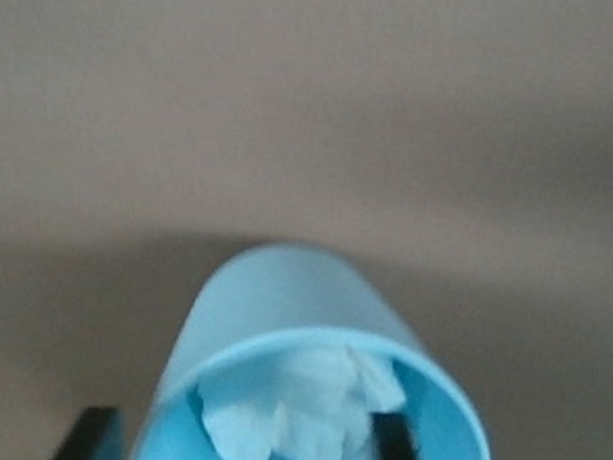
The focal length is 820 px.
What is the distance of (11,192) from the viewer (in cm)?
22.4

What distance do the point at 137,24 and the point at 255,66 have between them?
1.30 inches

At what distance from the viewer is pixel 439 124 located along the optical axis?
0.228m

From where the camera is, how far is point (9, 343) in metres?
0.238

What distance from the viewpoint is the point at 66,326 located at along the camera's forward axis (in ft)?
0.782

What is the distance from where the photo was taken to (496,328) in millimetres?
249

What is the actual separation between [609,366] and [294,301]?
0.121 metres

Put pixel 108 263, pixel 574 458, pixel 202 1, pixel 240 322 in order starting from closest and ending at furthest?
1. pixel 240 322
2. pixel 202 1
3. pixel 108 263
4. pixel 574 458

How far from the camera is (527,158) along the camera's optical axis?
0.764 ft

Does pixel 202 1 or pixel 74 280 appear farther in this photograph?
pixel 74 280

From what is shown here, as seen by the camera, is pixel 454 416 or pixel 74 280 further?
pixel 74 280

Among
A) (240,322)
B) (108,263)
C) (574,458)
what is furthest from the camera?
(574,458)

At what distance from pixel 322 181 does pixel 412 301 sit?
46mm

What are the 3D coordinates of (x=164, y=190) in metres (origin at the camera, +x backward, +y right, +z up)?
(-0.228, -0.040, 0.011)

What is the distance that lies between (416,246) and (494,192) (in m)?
0.027

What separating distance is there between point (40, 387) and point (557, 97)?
172 millimetres

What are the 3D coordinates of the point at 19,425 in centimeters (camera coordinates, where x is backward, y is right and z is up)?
(-24.7, -8.6, -5.8)

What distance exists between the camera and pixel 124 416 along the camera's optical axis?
24.7 centimetres

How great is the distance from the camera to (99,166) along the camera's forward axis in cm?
22.4

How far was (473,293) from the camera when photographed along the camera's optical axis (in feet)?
0.803

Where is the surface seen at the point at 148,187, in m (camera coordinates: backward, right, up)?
(-0.227, -0.044, 0.012)

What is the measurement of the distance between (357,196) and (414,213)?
17 millimetres

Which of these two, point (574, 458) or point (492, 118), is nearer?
point (492, 118)
